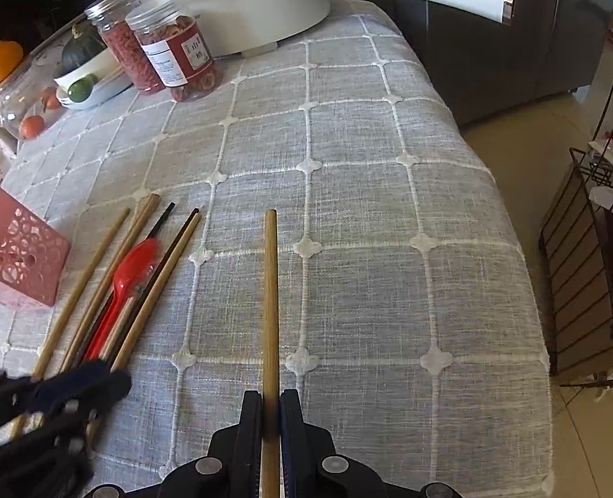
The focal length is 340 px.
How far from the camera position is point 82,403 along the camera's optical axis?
4.74 inches

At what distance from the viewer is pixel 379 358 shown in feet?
0.540

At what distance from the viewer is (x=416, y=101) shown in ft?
0.839

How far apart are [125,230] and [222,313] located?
125 mm

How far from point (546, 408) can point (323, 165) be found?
0.697 ft

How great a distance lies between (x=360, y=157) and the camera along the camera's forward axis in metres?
0.237

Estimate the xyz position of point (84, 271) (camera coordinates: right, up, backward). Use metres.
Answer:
(-0.178, -0.011, -0.228)

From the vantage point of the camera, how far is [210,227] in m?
0.230

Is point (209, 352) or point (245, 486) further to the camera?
point (209, 352)

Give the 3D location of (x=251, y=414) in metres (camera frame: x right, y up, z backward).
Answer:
(-0.017, -0.050, -0.093)

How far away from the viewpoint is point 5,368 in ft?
0.665

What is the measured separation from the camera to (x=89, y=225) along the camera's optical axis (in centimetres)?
26.1

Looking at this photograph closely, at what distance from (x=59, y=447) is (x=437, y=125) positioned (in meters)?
0.305

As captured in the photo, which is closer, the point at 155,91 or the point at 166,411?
the point at 166,411

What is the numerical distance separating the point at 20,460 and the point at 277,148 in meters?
0.255

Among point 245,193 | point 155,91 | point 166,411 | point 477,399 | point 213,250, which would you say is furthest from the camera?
point 155,91

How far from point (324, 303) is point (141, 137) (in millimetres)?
263

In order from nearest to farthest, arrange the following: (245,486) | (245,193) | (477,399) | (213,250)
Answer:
(245,486)
(477,399)
(213,250)
(245,193)

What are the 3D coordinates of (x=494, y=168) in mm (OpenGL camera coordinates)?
(378, 179, -591)

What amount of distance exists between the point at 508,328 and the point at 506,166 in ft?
1.877

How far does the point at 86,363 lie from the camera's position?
0.148 meters

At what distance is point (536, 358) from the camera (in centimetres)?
14.7

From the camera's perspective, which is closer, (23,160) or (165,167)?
(165,167)
